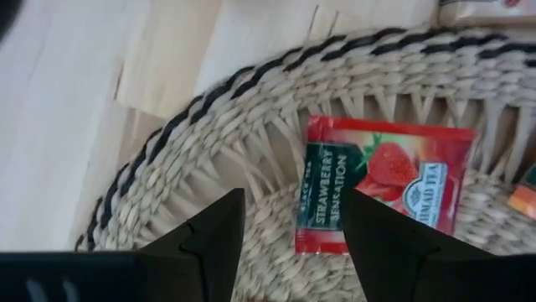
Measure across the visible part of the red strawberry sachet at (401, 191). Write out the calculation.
Actual span ~ 7.3 cm
Edges: (302, 183), (459, 197)
Span in the image = sqrt((459 - 302)**2 + (197 - 183)**2) = 158 px
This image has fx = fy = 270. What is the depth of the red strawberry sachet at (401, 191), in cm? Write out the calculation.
Distance = focal length * actual span / span in the image = 270 * 7.3 / 158 = 12.5 cm
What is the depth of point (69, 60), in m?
0.14
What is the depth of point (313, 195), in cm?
12.9
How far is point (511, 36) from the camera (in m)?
0.12
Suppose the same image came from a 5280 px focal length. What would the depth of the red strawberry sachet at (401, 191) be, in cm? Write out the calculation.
Distance = focal length * actual span / span in the image = 5280 * 7.3 / 158 = 243.9 cm
